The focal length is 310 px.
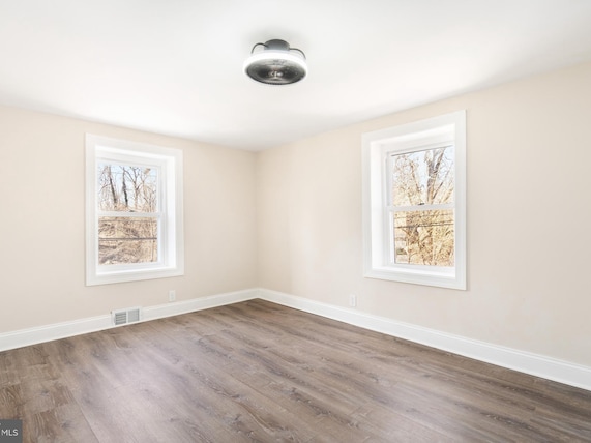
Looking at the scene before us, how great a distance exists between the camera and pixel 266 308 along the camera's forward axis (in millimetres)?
4489

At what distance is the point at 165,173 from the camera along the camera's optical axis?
427 centimetres

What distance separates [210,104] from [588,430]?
3.71 meters

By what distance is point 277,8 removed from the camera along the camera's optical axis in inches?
69.8

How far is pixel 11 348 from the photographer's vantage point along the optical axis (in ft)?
9.67

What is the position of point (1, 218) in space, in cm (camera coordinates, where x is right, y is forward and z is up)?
(-289, 295, 2)

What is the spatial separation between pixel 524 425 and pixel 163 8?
10.6 feet

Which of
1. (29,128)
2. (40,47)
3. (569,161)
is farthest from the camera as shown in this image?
(29,128)

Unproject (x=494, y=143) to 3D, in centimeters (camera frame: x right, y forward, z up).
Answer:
(174, 285, 69)

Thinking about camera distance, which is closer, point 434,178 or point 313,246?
point 434,178

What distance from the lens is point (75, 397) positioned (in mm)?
2154

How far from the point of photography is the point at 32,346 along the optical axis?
3.03 m

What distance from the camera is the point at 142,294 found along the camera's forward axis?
12.8 feet

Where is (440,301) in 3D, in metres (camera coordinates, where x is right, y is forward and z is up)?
(1.42, 3.16, -0.79)

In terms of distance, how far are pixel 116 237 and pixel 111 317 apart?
3.17 ft

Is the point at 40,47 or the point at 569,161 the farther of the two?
the point at 569,161

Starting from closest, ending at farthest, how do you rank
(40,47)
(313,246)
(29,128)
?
(40,47) < (29,128) < (313,246)

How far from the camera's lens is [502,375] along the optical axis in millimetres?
2587

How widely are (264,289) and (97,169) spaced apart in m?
2.90

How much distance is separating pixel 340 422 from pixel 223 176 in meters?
3.68

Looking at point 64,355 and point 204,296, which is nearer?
point 64,355

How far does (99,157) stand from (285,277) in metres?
2.93

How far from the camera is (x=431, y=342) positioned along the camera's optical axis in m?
3.18
